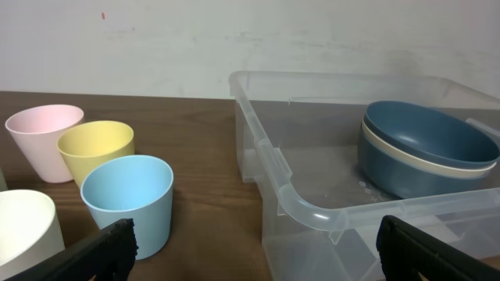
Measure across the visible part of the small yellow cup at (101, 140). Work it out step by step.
Actual size ≈ 7.5 cm
Edge pixels: (66, 163), (127, 125)
Size in the image = √((127 − 66)² + (163 − 125)²) = 72 px
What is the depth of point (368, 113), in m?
0.388
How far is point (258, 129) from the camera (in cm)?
23.3
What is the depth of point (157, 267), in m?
0.250
